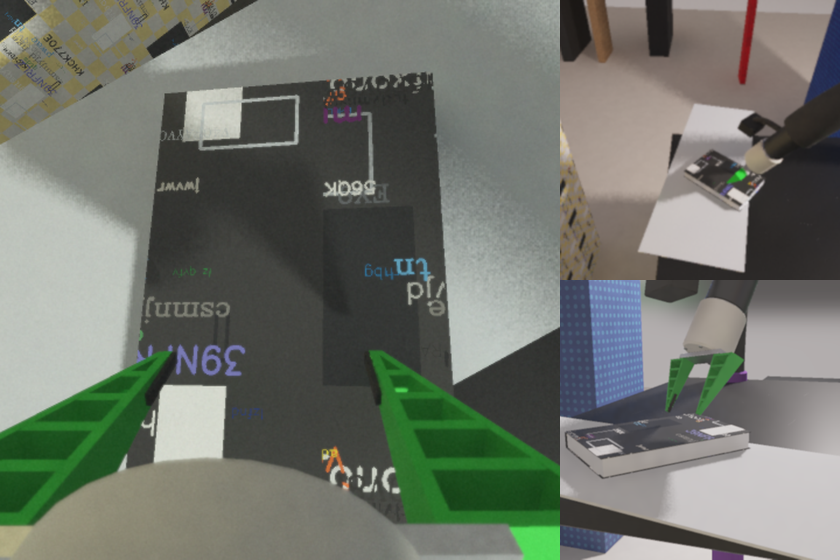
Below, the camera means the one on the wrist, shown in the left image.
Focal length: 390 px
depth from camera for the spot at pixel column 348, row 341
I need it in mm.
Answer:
149
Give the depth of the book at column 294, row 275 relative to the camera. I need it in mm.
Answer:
159
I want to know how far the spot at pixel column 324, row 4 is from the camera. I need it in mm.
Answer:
210
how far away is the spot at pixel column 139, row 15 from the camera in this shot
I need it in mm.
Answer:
561
